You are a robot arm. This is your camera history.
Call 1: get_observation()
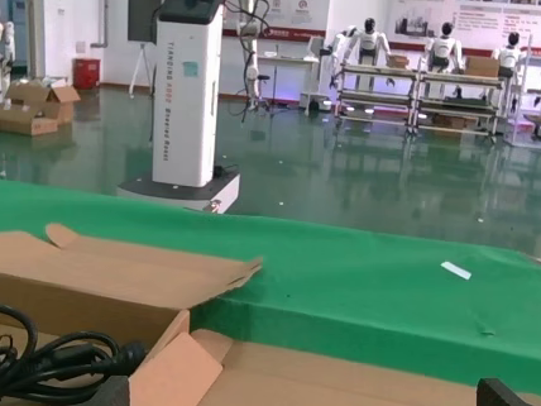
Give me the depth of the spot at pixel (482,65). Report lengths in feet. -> I'd say 18.9 feet.
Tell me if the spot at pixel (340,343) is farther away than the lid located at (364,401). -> Yes
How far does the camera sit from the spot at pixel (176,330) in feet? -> 1.3 feet or so.
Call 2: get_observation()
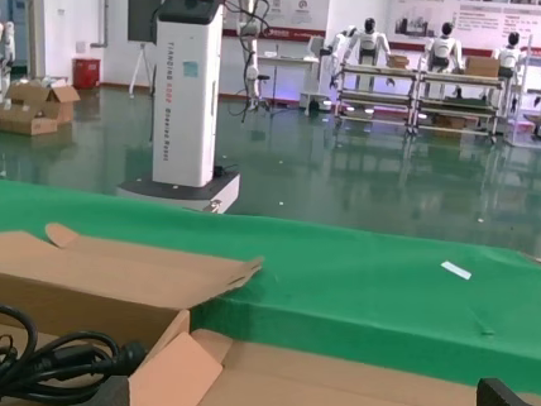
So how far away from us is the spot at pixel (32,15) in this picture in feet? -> I'd estimate 19.6 feet.
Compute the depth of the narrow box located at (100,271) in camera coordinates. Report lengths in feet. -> Its depth is about 1.9 feet.
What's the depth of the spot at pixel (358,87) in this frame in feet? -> The spot at pixel (358,87) sits about 19.8 feet away.
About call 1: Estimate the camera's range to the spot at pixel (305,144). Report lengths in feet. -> Somewhere near 16.1 feet.
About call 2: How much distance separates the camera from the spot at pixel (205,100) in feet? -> The depth is 8.3 feet.
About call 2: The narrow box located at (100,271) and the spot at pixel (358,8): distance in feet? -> 20.8 feet
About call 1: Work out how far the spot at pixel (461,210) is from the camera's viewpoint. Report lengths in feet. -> Its depth is about 11.3 feet.
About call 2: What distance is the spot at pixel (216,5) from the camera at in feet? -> It's about 8.0 feet away.
